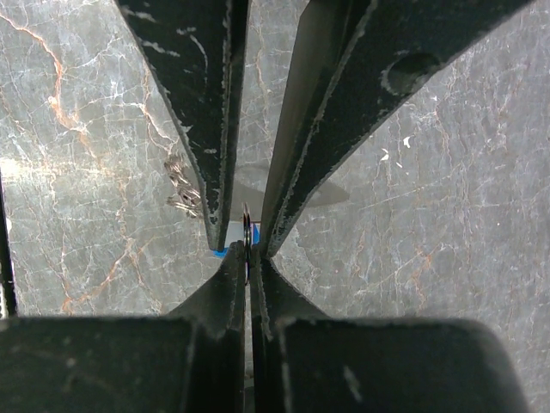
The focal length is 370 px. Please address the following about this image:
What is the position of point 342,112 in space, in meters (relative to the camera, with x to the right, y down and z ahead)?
(0.013, -0.018, 0.072)

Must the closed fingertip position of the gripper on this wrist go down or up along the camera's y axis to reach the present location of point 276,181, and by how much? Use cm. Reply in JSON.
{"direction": "up", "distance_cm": 2.4}

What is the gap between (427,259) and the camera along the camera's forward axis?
40.9 cm

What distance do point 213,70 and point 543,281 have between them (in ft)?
1.747

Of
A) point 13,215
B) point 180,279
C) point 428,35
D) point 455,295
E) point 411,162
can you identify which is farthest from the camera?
point 455,295

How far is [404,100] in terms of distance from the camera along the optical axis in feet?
0.229

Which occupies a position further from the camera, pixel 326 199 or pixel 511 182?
pixel 511 182

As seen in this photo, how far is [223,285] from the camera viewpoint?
0.098m

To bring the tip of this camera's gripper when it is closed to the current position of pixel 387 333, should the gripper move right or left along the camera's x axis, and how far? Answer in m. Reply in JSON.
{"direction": "right", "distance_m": 0.021}

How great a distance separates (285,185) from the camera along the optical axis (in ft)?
0.304

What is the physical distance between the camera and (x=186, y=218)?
1.073 ft

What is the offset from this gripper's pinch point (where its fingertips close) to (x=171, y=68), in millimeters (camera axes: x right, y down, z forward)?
(-7, -41, -86)

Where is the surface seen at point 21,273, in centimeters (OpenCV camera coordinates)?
(-21.8, 5.7, 30.5)

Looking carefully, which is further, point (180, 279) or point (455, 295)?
point (455, 295)

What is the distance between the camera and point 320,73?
66 millimetres

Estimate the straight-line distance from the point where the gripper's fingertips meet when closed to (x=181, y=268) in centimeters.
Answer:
20.9

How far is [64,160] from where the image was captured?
0.287 meters

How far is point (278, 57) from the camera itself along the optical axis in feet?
1.002

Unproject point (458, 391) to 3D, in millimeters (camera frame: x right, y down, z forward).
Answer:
(15, 15, 31)

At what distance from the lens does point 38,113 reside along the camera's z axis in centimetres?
27.2

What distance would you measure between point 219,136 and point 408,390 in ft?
0.198

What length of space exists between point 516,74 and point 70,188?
419 mm

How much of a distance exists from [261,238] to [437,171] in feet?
1.018

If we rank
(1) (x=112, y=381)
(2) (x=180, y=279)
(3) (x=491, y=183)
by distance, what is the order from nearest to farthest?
(1) (x=112, y=381)
(2) (x=180, y=279)
(3) (x=491, y=183)

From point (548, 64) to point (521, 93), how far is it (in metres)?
0.036

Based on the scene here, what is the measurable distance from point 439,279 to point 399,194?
0.393ft

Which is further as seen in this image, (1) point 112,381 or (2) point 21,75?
(2) point 21,75
